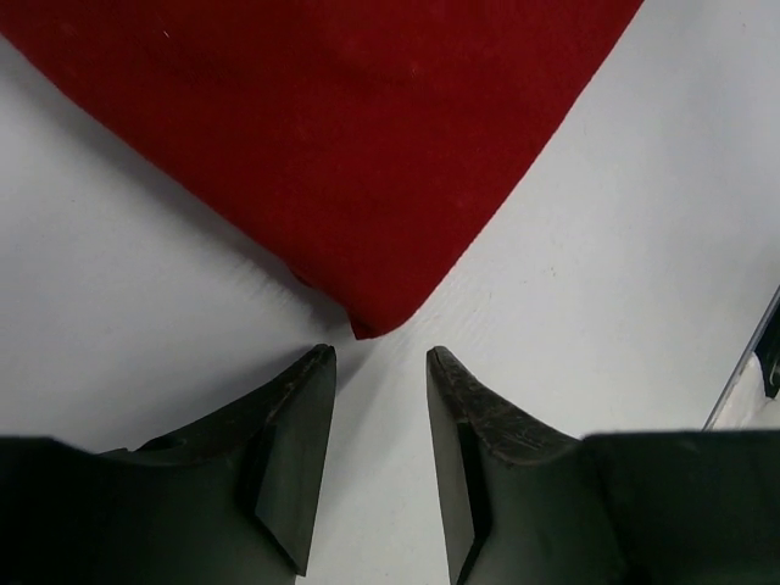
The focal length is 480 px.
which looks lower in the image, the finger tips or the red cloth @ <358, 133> the finger tips
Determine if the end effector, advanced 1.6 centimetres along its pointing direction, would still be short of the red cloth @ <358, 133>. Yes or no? yes
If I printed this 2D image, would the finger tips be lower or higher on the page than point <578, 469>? higher
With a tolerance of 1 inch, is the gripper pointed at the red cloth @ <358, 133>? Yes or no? no
